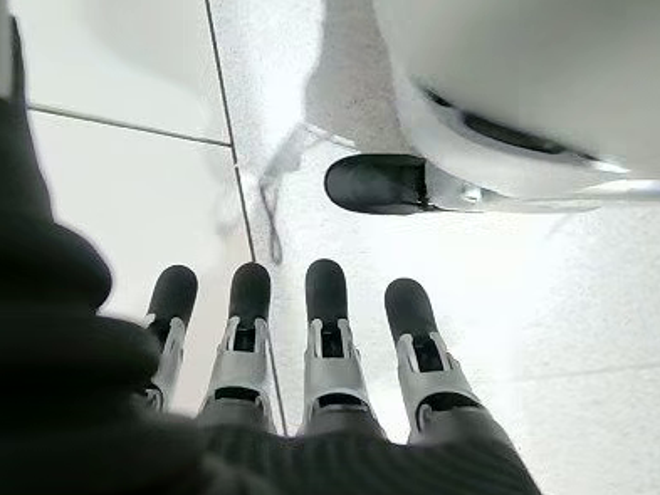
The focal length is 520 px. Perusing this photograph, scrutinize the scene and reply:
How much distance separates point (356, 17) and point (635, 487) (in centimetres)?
55.1

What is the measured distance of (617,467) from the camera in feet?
2.000

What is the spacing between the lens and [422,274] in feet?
1.918

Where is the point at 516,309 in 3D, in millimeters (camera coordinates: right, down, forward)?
(188, 60, 590)

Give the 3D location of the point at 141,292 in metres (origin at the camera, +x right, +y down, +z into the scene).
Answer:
(-0.101, 0.024, 0.278)

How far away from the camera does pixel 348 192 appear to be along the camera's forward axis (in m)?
0.561

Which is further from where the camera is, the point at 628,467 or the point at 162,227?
the point at 628,467

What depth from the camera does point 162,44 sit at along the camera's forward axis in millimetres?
352

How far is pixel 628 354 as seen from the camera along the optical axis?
59.6 cm

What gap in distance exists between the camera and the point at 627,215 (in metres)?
0.578

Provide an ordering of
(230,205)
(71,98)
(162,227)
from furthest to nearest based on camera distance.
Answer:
(230,205)
(162,227)
(71,98)

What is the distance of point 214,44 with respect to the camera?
0.507 meters

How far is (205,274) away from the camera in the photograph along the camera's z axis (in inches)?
15.18

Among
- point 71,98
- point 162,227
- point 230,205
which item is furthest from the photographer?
point 230,205

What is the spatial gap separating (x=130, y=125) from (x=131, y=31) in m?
0.067

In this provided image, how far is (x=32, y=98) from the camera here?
0.658ft

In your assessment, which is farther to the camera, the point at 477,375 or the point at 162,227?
the point at 477,375

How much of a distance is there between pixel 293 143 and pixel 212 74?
0.411 ft

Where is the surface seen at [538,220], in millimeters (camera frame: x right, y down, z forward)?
(211, -31, 579)

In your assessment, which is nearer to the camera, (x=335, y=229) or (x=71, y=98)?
(x=71, y=98)

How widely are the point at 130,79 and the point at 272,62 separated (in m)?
0.283

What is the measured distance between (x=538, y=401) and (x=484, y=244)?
166 millimetres

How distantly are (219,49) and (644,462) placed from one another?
60.3cm
